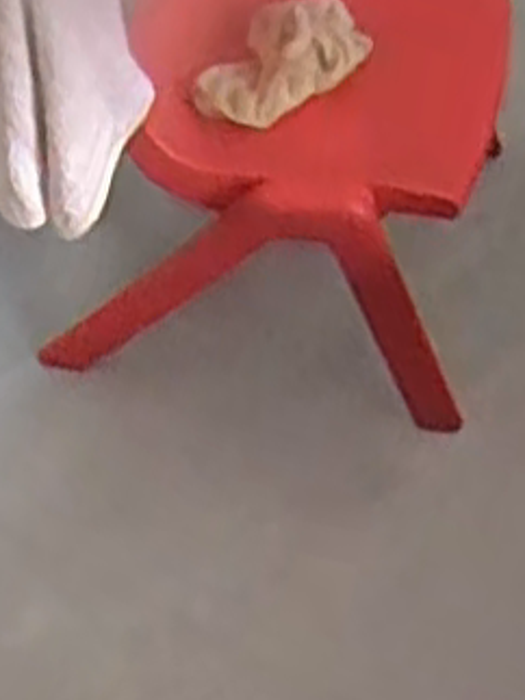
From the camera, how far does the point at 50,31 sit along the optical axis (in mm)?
868

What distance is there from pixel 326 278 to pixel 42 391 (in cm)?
28.0

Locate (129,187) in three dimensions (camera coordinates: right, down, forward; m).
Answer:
(-0.126, -0.152, 1.245)

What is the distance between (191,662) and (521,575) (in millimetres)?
349

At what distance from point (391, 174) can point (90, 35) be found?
449 mm

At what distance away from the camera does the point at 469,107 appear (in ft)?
3.974

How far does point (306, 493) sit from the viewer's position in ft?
3.800

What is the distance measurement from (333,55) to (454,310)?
0.247 metres

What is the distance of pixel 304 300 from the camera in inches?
40.72

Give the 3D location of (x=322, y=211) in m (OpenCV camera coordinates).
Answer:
(0.042, -0.099, 0.963)

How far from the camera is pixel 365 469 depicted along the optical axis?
3.783 feet

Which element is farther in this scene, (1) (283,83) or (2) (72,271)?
(2) (72,271)

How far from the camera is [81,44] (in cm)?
88.4

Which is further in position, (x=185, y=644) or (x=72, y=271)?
(x=72, y=271)

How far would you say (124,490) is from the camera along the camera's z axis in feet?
3.630

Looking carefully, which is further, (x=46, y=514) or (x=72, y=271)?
(x=72, y=271)

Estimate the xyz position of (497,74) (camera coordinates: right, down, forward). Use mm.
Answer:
(202, -238, 1184)

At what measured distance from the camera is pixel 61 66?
0.883 meters

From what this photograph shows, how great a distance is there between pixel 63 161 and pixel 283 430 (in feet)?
1.086

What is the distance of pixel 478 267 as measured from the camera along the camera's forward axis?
112.4 cm

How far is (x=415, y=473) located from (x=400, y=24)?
377 millimetres
